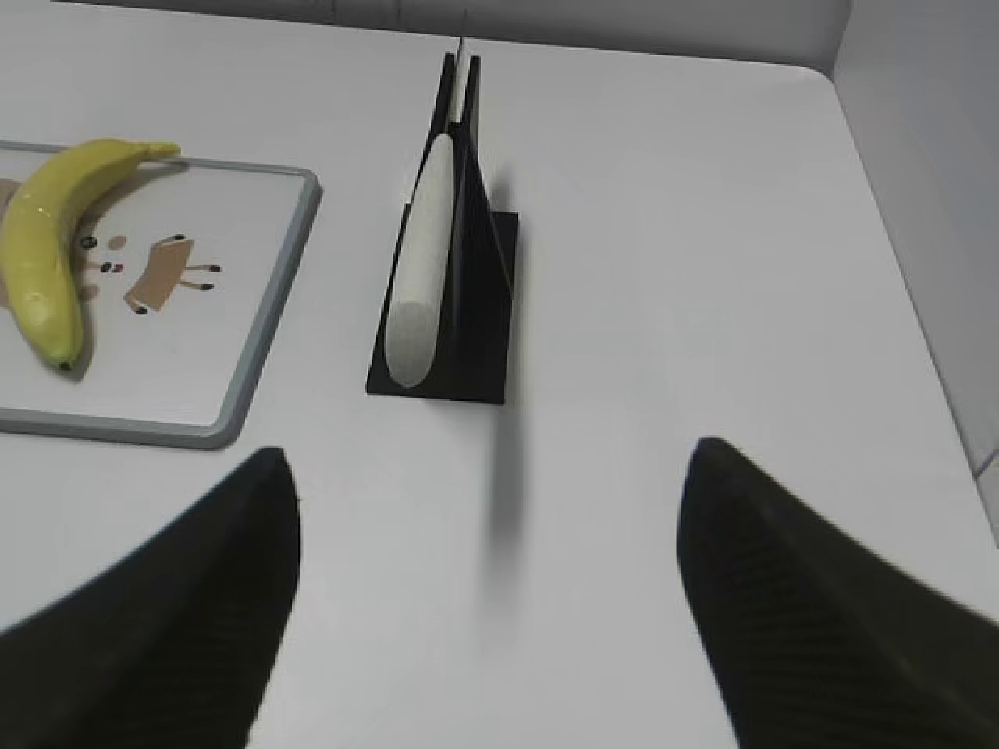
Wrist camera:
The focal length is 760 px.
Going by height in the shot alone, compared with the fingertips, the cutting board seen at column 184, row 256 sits higher.
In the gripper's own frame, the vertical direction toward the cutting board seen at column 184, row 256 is down.
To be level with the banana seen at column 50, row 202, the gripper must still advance 14.0 in.
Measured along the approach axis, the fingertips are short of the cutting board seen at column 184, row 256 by 14.4 in.
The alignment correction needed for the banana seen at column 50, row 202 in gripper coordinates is 10.0 in left and 1.5 in down.
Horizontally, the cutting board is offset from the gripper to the left.
